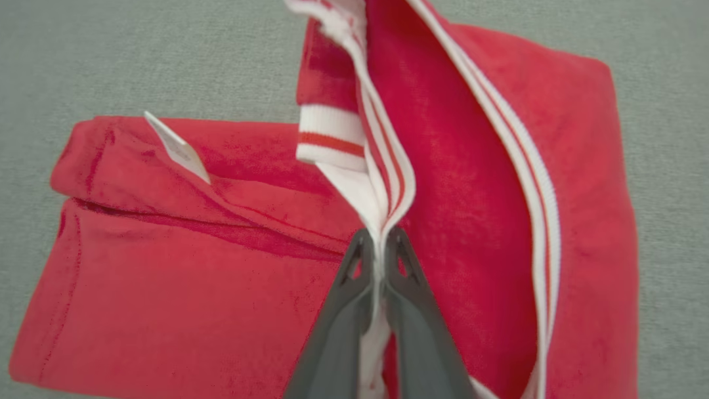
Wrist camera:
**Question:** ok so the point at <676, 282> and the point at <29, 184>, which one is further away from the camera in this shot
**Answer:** The point at <29, 184>

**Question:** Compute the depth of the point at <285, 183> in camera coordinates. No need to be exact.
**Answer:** 18 cm

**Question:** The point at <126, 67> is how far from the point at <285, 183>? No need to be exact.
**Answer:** 16 cm

